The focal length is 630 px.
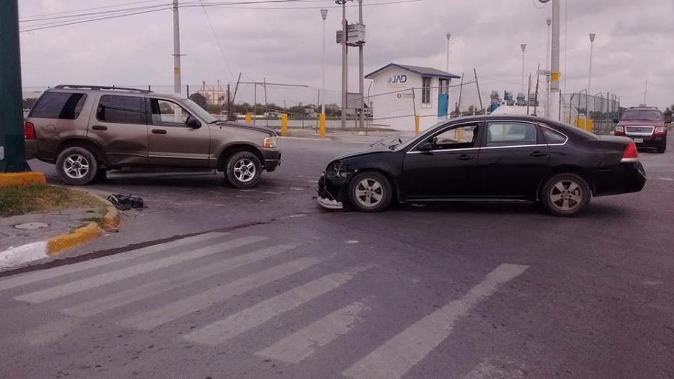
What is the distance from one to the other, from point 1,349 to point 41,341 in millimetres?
261

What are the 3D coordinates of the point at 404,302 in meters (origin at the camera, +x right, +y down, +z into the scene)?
(0.57, 0.97, 5.43)

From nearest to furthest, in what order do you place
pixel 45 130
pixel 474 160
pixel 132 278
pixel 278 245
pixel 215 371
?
pixel 215 371, pixel 132 278, pixel 278 245, pixel 474 160, pixel 45 130

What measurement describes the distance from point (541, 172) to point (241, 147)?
566 centimetres

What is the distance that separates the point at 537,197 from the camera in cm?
949

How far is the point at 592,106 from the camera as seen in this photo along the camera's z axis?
4141 centimetres

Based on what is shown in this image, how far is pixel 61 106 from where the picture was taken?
11898 mm

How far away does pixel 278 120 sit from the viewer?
1560 inches

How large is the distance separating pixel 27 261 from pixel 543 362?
5.55m

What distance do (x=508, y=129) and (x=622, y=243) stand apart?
102 inches

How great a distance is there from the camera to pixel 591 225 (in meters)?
8.86

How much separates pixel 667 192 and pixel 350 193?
6.53 meters

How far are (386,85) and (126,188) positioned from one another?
108ft

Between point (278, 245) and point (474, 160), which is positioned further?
point (474, 160)

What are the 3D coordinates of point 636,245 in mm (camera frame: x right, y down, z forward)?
(3626, 674, 7660)

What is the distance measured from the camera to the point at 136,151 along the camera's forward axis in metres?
11.9

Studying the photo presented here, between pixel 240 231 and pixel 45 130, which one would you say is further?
pixel 45 130

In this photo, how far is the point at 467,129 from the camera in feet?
32.2

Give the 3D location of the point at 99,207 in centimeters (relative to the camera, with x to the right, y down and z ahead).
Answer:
(-348, 27, 931)

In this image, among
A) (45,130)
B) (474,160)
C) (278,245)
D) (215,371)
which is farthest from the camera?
(45,130)

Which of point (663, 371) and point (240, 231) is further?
point (240, 231)

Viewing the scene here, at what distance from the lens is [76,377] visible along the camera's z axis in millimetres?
3963

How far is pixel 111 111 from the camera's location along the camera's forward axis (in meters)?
12.0
